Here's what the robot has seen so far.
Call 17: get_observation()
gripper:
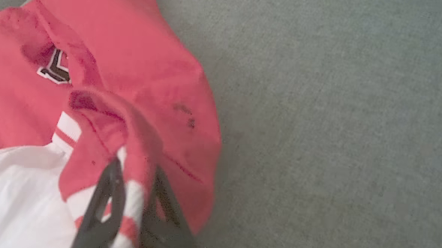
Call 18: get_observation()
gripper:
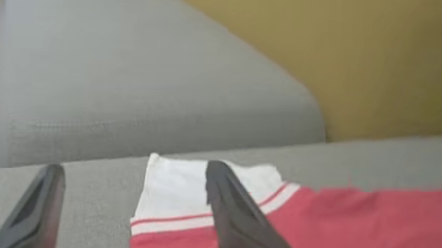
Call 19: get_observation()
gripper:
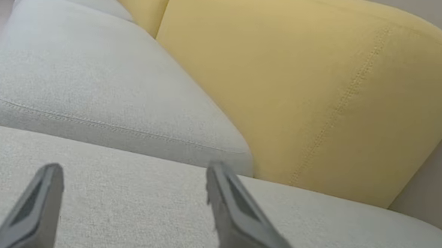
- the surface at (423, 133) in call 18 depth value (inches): 28.6
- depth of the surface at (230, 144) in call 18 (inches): 23.2
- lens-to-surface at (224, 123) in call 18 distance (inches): 22.9
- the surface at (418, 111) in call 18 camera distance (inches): 27.2
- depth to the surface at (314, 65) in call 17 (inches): 8.6
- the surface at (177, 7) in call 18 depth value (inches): 39.8
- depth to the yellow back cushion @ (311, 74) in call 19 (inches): 30.8
